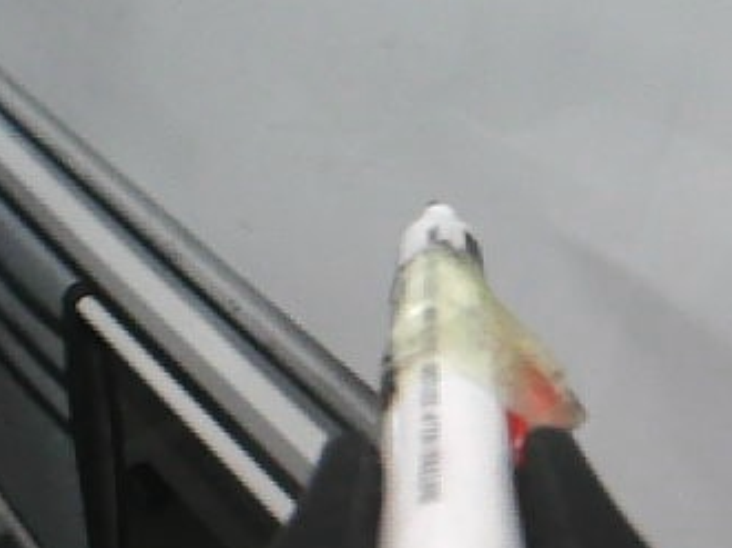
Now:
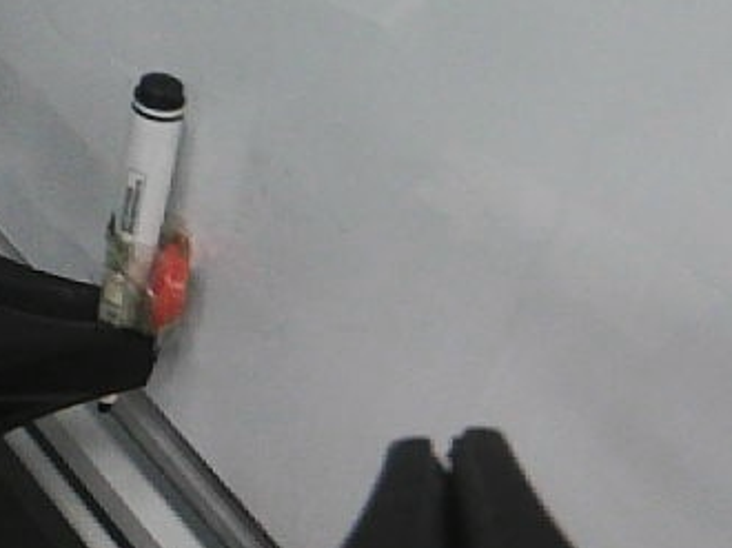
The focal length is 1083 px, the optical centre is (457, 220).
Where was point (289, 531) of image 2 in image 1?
hidden
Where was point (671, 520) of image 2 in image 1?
out of view
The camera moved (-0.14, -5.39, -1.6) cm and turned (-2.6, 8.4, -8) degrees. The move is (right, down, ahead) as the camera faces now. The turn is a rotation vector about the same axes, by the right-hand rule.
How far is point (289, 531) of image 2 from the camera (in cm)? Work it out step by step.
Match in image 1: hidden, so can't triangulate
Estimated depth: about 36.1 cm
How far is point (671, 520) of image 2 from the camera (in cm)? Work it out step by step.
Match in image 1: out of view, so can't triangulate
Estimated depth: about 24.7 cm
